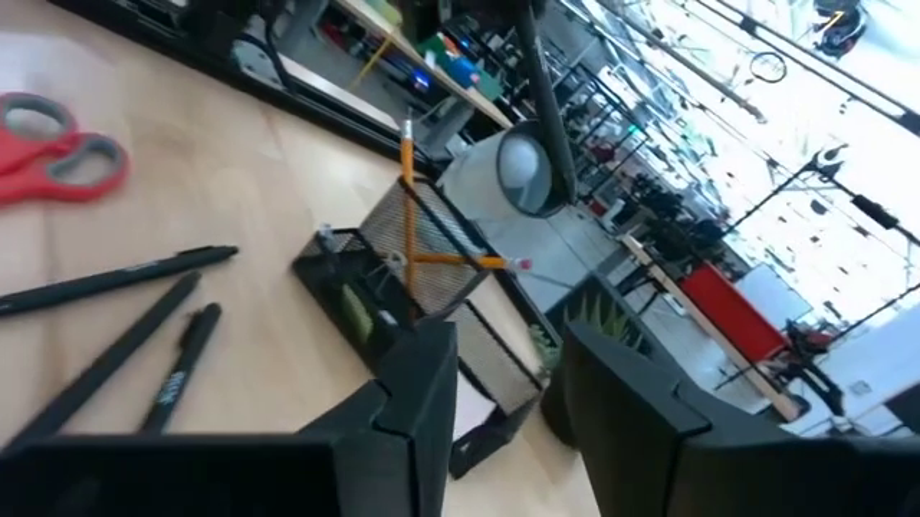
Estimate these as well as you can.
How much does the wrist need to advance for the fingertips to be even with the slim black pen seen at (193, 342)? 12.3 cm
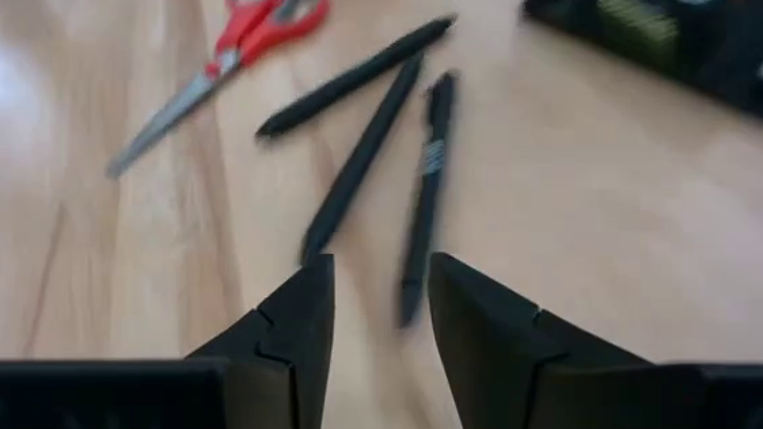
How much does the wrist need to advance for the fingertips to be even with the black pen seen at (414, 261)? 4.1 cm
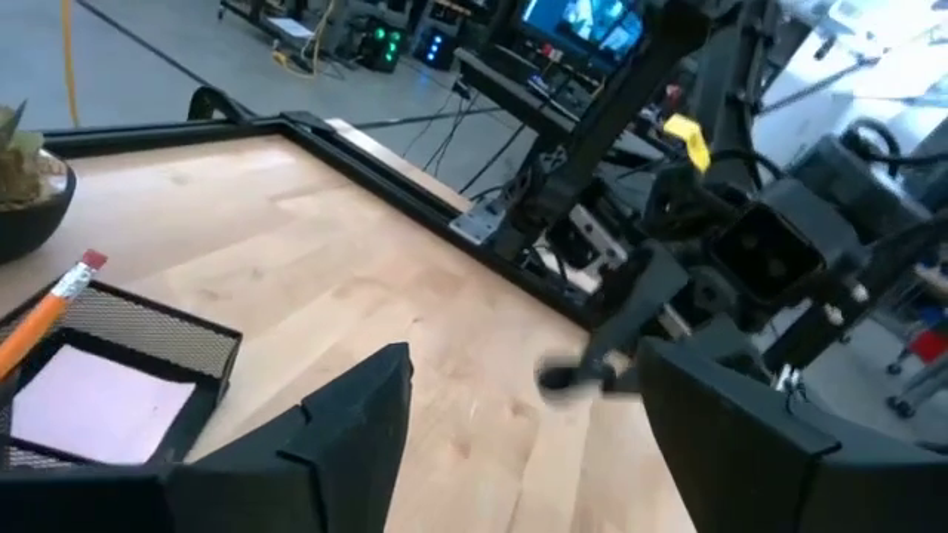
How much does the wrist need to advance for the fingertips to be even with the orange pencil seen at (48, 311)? 6.2 cm
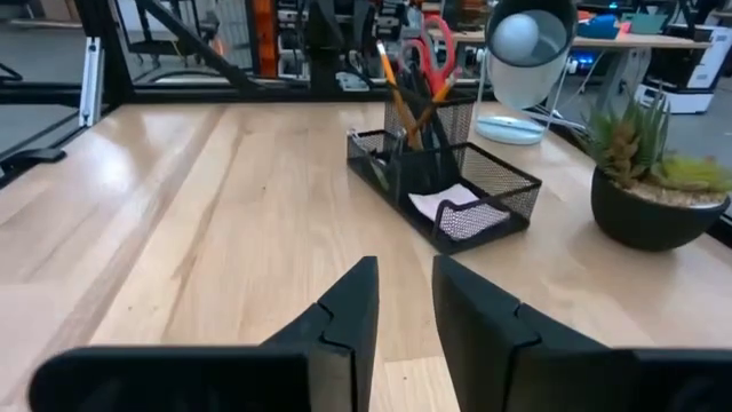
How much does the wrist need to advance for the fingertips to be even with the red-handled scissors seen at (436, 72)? 35.1 cm
